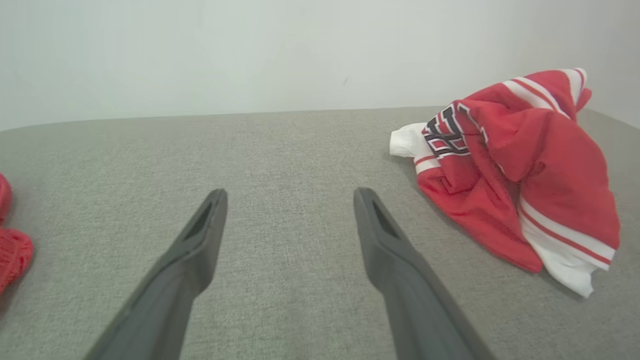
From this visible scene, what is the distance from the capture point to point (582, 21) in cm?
72.5

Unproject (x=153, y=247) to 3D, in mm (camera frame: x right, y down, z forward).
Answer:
(-123, 50, 215)

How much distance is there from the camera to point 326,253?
22.8cm

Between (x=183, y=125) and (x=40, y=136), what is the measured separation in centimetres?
18.5

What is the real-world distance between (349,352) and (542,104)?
0.227m

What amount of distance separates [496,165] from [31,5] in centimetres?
69.3

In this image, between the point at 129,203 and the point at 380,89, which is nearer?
the point at 129,203

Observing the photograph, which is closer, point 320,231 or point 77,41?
point 320,231

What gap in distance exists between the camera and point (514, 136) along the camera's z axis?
0.233 m

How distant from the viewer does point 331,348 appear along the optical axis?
0.177 metres

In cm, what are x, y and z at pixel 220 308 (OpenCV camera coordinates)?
(-6.2, 8.1, 18.6)

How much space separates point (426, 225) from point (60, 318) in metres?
0.270

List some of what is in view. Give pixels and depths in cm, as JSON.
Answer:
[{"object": "garment", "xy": [523, 169], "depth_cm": 23.3}]

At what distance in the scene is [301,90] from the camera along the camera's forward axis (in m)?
0.638

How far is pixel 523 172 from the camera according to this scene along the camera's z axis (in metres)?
0.235

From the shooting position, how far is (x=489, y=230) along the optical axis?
0.249 meters

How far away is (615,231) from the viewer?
0.770ft

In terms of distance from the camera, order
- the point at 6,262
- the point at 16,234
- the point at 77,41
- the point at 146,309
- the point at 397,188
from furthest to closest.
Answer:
the point at 77,41 > the point at 397,188 > the point at 16,234 > the point at 6,262 > the point at 146,309
